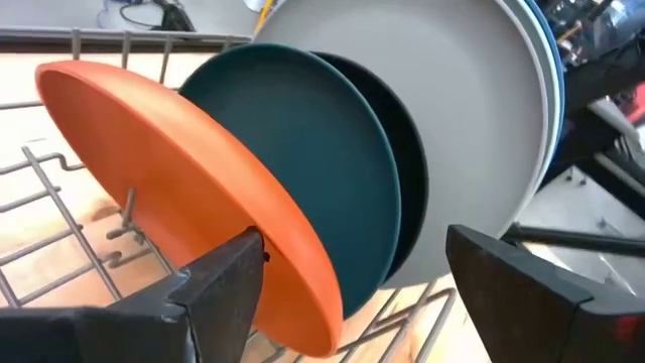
Hey, is the hand aimed at the grey plate near (465,79) to within about 4 cm?
no
